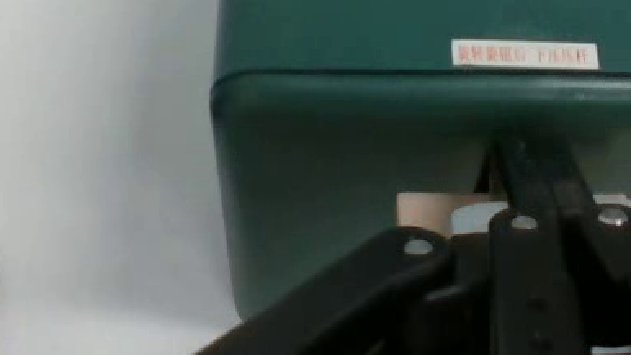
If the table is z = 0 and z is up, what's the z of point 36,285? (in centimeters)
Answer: 0 cm
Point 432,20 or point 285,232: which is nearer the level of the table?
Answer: point 285,232
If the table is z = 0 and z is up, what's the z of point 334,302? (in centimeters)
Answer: 20 cm
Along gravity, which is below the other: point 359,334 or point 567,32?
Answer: point 567,32
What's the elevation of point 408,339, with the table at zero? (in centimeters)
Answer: 19 cm
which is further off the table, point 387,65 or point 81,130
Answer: point 387,65
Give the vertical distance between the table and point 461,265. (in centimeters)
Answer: 19 cm
